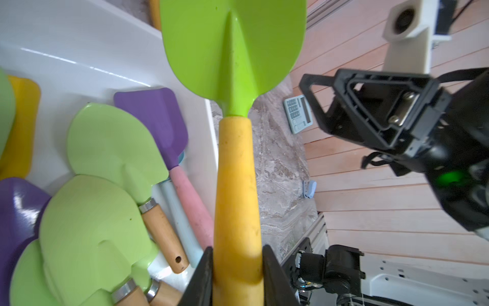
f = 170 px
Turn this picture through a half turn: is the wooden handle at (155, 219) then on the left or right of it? Right.
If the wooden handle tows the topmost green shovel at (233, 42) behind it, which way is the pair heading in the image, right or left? Left.
